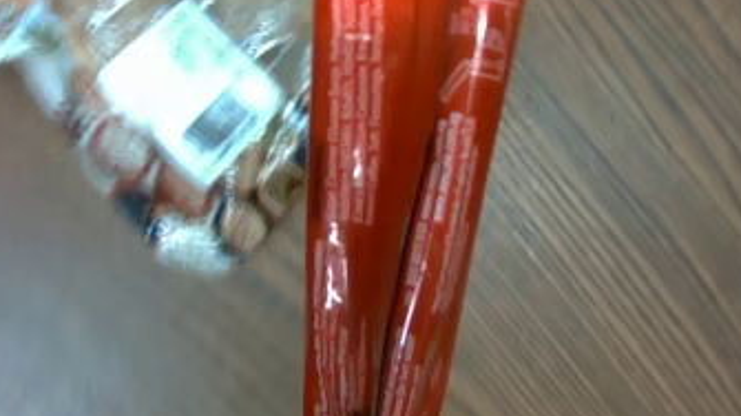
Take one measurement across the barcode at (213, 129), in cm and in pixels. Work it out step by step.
Actual size ≈ 2.1 cm
Endpoints: (195, 148), (240, 103)
Apparent size = sqrt((240 - 195)^2 + (148 - 103)^2) = 64 px
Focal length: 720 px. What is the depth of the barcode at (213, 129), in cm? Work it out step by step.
Distance from the camera = focal length * actual size / apparent size = 720 * 2.1 / 64 = 23.6 cm
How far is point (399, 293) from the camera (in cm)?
8.6
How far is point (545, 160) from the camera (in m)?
0.263
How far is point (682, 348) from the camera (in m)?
0.267
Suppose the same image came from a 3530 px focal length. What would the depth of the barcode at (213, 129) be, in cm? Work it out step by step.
Distance from the camera = focal length * actual size / apparent size = 3530 * 2.1 / 64 = 115.8 cm
